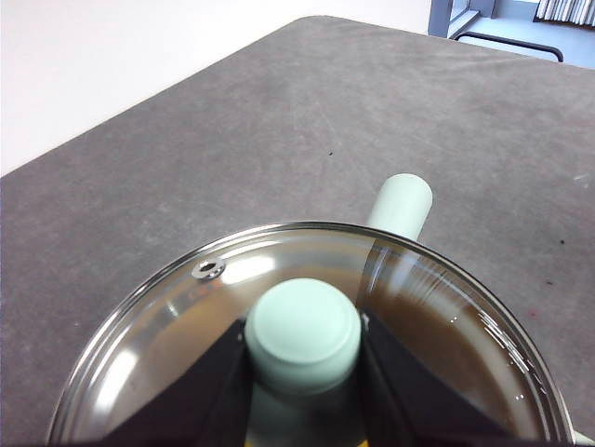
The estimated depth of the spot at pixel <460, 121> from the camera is 52 cm.
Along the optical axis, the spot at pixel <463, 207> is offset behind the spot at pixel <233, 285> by 23 cm.
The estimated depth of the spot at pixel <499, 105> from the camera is 54 cm.
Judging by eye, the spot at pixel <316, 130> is 52 cm from the camera.
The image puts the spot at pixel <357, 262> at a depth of 19 cm.
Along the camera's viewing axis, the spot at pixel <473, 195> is 42 cm out.
